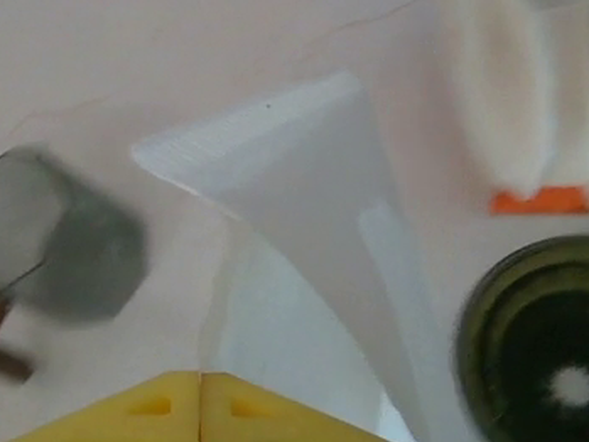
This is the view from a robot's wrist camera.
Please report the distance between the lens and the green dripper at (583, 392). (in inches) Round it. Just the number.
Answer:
14
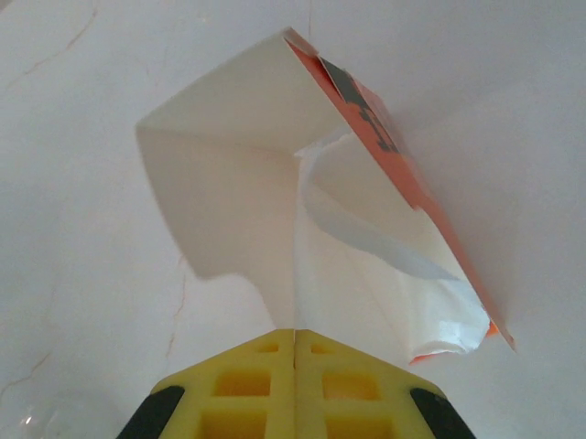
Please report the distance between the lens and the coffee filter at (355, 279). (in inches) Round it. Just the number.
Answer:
8
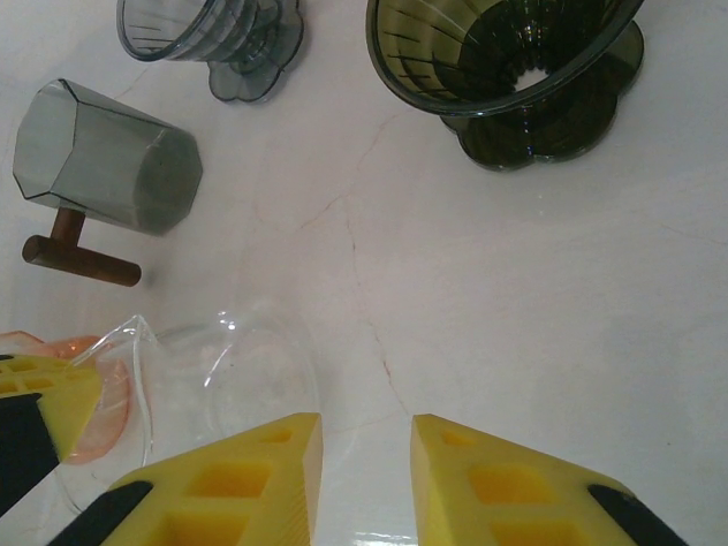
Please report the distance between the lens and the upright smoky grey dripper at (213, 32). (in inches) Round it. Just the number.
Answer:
11
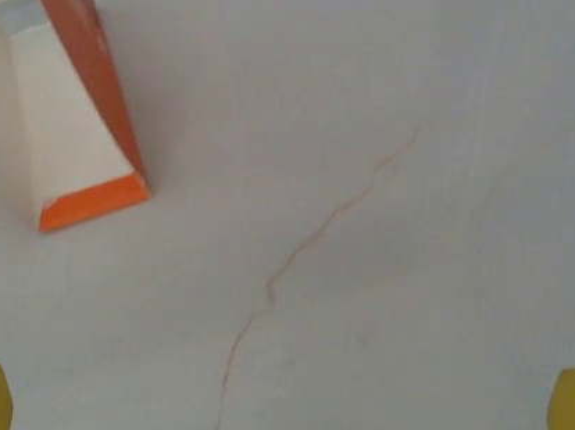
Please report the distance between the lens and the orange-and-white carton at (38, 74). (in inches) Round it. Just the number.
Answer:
11
